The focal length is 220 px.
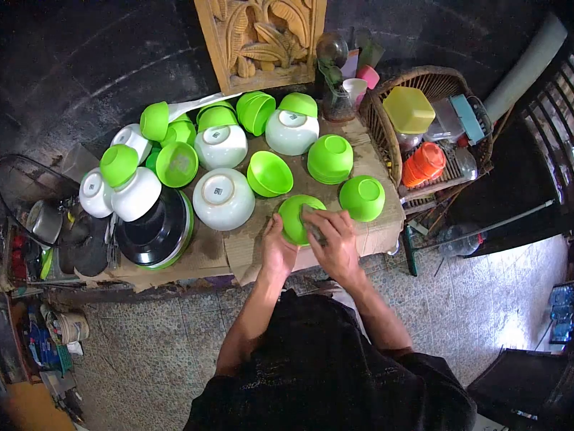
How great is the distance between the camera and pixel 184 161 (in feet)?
1.750

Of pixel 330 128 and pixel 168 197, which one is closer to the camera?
pixel 168 197

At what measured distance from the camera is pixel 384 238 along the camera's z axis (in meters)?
0.534

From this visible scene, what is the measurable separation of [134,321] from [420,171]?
6.444ft

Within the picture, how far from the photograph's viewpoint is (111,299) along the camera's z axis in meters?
1.239

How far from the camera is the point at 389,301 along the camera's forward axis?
136.5 cm

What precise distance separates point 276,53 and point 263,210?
1.232 feet

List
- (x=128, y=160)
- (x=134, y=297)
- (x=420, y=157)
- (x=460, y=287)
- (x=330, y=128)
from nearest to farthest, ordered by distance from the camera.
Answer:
(x=128, y=160) < (x=420, y=157) < (x=330, y=128) < (x=134, y=297) < (x=460, y=287)

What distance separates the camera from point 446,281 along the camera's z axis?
4.578 ft

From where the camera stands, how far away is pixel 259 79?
1.542ft

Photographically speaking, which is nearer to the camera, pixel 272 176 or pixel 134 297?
pixel 272 176

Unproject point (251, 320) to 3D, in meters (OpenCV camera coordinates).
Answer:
(-0.069, 0.207, 0.395)

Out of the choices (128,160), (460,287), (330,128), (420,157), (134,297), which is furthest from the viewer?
(460,287)

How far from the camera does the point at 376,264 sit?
1423 millimetres

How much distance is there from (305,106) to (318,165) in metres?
0.169

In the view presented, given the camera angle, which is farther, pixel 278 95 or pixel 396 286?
pixel 396 286

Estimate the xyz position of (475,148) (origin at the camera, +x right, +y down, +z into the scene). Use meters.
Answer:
(0.983, -0.343, 0.788)

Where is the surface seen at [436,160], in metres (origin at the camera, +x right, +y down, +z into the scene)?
(0.414, -0.149, 0.491)

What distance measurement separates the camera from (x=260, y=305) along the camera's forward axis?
40.2cm

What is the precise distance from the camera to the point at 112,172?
15.29 inches

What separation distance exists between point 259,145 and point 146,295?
55.69 inches

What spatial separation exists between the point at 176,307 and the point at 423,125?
66.22 inches

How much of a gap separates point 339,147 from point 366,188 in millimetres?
110
